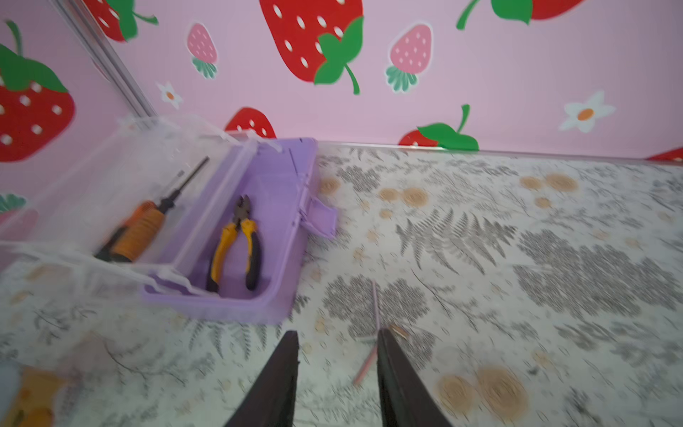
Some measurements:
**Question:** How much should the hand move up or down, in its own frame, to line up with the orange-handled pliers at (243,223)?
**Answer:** Down by 97 mm.

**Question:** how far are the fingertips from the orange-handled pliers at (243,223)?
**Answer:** 308 mm.

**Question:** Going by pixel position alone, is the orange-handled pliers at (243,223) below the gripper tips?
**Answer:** No.

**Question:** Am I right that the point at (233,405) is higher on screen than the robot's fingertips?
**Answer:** No.

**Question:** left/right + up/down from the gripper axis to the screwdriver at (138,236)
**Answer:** Left by 220 mm, down by 61 mm.

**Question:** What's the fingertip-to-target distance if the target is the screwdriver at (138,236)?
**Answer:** 283 mm.

